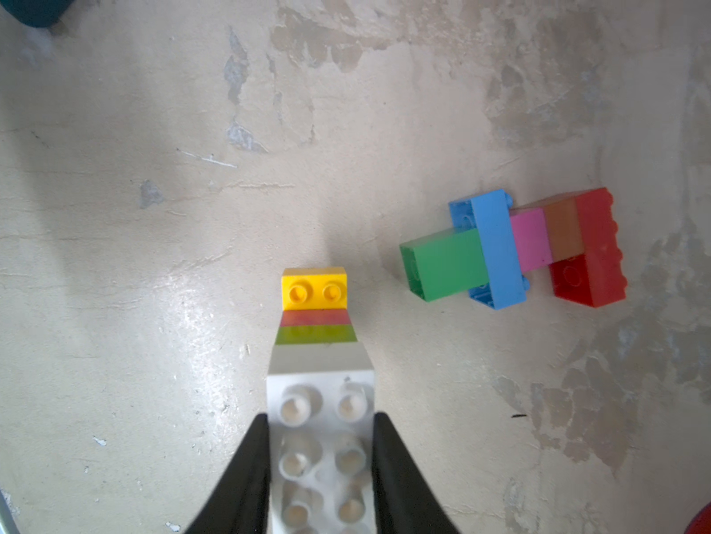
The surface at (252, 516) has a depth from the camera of 67 millimetres.
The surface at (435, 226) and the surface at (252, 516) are 182 millimetres apart.
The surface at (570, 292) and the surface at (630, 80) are 138 millimetres apart.
